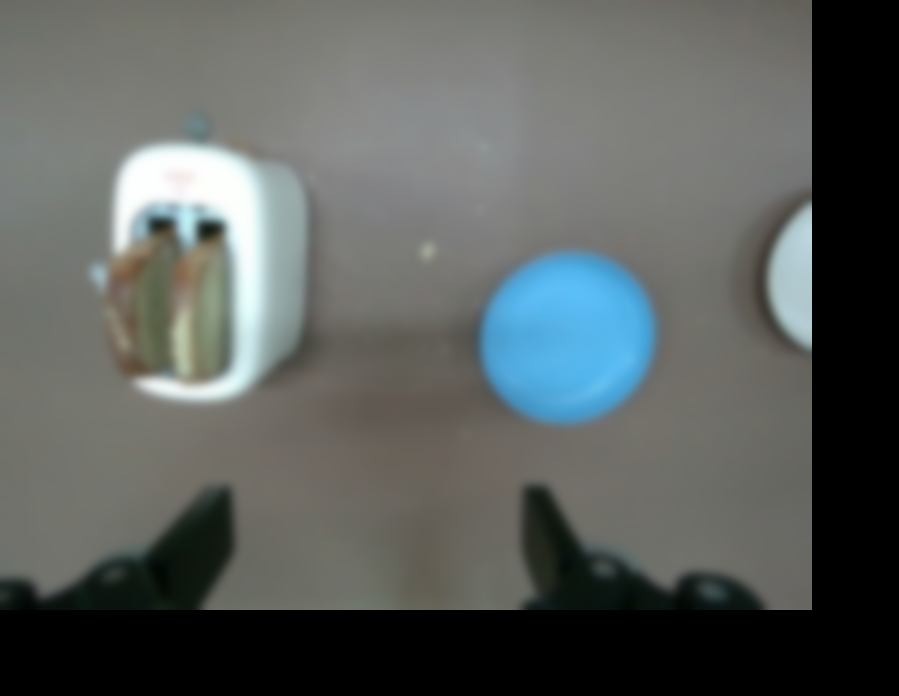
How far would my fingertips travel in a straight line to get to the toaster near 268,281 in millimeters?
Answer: 304
